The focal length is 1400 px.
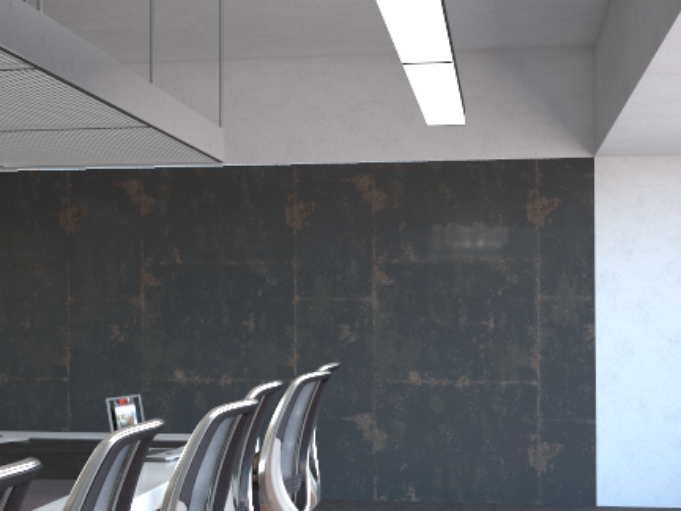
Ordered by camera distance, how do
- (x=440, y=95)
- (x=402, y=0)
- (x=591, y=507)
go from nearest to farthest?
(x=402, y=0)
(x=440, y=95)
(x=591, y=507)

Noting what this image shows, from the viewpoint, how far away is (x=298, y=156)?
35.0 ft

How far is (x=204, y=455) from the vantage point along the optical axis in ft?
13.1

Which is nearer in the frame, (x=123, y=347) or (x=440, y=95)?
(x=440, y=95)

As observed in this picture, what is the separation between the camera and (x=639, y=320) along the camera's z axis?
10.3m

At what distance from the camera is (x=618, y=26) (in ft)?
26.9

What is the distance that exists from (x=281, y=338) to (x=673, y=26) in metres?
5.51

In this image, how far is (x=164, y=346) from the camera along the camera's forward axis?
10.7 metres

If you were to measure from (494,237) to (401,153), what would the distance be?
0.93m

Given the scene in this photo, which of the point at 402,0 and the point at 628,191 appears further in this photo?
the point at 628,191

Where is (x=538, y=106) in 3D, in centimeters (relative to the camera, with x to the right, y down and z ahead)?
(145, -109, 1048)

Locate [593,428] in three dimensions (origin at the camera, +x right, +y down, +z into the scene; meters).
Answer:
(1.83, 1.26, 10.34)

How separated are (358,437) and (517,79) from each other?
2.91 meters

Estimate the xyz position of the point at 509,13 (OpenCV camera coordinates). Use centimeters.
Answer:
(109, -157, 923)

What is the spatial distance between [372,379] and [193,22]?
3.02 metres

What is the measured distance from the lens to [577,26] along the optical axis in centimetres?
969

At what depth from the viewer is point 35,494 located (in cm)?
510

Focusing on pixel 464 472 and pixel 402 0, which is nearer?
pixel 402 0

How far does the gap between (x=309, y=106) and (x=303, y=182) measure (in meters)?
0.58

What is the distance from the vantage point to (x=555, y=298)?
1041 centimetres

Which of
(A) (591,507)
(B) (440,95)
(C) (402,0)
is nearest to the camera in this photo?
(C) (402,0)

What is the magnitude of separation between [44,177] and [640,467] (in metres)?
5.02

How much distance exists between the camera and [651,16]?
6.39 meters
